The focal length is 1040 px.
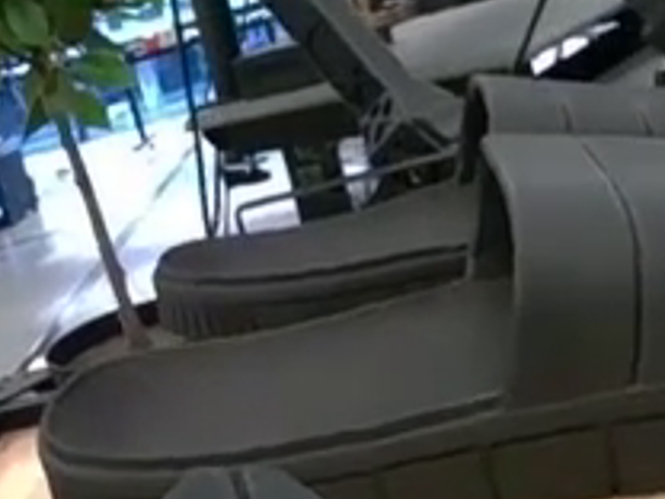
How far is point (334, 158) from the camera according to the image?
1.264 metres

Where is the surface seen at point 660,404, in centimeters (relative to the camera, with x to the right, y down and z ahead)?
(7.0, 3.4, 24.1)

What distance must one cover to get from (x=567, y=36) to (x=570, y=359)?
1.003 metres

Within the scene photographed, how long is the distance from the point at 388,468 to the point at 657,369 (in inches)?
2.52

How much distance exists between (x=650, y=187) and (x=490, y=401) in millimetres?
61

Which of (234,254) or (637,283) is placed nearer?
(637,283)

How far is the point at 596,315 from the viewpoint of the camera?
24.1 cm

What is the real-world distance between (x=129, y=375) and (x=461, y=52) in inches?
35.98

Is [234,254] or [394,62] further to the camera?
[394,62]

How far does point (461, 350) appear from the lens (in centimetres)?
28.8

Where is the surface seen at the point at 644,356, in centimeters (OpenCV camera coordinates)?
(6.6, 2.4, 24.0)

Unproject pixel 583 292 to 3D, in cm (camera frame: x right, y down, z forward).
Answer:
(5.3, 1.0, 24.1)

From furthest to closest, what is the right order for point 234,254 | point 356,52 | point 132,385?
1. point 356,52
2. point 234,254
3. point 132,385

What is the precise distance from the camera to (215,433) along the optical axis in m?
0.269

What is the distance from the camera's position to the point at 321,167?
1.277 m

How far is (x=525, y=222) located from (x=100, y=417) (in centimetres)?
12.9

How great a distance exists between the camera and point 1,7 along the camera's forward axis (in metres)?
0.522

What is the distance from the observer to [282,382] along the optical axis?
0.955 feet

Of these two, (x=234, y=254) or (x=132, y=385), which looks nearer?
(x=132, y=385)

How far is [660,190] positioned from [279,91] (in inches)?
42.73

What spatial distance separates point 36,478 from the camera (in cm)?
70.9

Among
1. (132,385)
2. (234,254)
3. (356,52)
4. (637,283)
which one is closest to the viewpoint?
(637,283)

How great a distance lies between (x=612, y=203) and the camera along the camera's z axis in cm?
25.2
